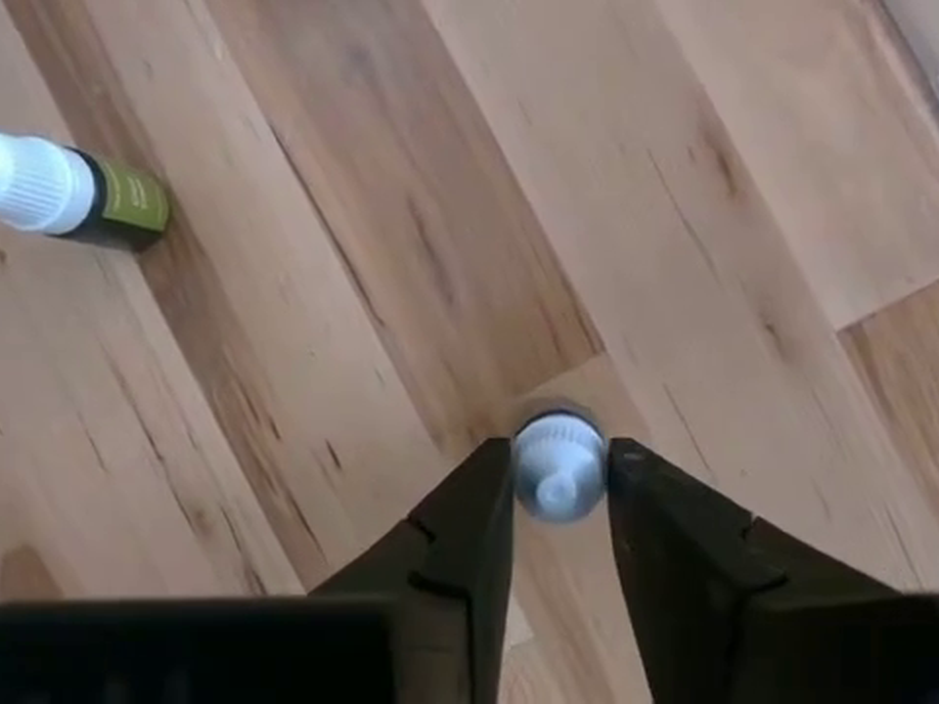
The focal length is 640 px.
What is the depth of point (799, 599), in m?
0.056
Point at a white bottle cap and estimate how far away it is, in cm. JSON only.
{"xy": [18, 178], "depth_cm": 10.9}
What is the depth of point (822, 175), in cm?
13.2
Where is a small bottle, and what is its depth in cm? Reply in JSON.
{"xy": [57, 192], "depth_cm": 11.6}
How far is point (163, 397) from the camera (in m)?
0.149
